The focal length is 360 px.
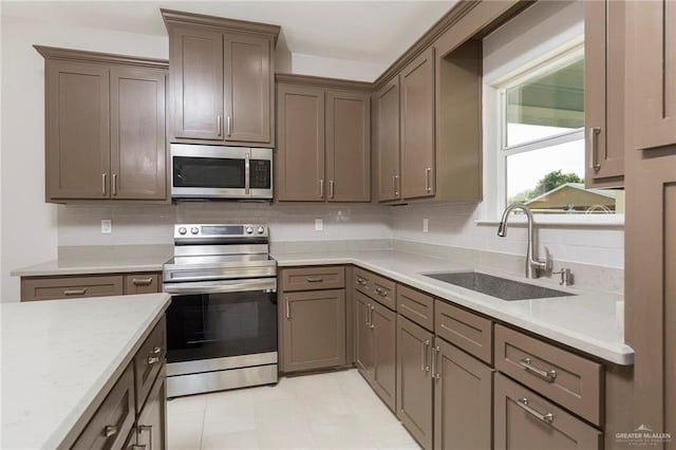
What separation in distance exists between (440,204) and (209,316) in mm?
1928

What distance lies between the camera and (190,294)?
8.26 feet

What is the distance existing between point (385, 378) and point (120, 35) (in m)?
3.38

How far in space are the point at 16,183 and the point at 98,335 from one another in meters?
2.67

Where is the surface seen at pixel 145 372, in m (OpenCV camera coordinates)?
(-0.62, 0.47, 1.15)

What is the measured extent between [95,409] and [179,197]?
7.35 feet

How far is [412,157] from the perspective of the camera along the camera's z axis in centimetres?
261

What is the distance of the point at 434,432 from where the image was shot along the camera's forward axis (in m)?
1.76

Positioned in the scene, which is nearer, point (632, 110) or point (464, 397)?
point (632, 110)

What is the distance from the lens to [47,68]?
8.34 feet

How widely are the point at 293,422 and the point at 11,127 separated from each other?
303cm

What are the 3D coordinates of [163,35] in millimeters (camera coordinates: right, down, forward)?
(-1471, -1595, 3020)

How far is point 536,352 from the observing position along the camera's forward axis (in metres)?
1.14

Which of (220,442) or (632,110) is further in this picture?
(220,442)

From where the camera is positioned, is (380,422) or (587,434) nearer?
(587,434)

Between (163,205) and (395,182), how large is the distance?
1.96m

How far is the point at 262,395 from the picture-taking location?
256 centimetres

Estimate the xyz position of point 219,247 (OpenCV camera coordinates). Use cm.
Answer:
(-101, 19, 304)

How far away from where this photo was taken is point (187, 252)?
296 cm

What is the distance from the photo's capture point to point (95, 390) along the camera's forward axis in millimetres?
683

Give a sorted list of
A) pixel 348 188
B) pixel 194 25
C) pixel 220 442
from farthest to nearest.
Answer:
pixel 348 188
pixel 194 25
pixel 220 442

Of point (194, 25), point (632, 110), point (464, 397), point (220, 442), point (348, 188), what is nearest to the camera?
point (632, 110)

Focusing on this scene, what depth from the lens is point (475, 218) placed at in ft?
7.98
